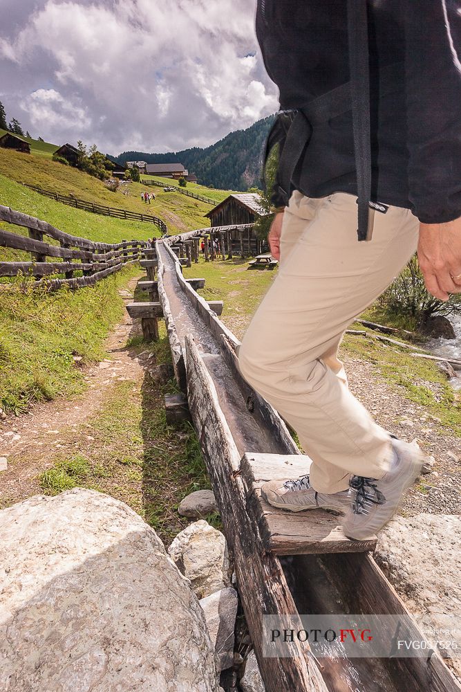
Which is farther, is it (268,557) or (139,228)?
(139,228)

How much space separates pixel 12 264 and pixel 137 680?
6191 millimetres

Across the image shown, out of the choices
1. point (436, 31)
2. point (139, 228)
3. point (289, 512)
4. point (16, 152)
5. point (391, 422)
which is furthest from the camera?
point (16, 152)

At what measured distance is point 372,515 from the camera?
4.79 feet

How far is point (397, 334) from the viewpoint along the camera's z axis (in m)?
10.2

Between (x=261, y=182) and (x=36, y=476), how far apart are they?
2763 mm

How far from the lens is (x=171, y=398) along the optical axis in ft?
12.6

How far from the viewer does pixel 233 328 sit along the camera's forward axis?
345 inches

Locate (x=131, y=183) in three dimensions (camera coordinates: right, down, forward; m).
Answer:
(-17.91, -29.37, 64.06)

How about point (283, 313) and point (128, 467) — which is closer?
point (283, 313)

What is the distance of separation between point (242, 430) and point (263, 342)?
77.6 inches

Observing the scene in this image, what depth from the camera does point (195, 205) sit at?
62.5 m

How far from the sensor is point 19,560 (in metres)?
1.46

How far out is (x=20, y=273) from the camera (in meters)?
5.93

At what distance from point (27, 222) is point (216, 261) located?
23.1 m

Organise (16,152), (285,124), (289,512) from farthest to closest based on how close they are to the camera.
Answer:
(16,152)
(289,512)
(285,124)

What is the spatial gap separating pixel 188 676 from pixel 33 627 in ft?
1.83

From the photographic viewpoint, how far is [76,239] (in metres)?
9.37

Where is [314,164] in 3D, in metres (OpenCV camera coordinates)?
(0.29, -0.62, 1.21)

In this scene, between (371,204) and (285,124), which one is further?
(285,124)

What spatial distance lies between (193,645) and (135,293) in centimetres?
1169

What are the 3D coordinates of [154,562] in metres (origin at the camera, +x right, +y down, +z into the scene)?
(-0.33, 0.95, 1.55)

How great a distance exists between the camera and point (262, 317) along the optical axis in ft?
4.25
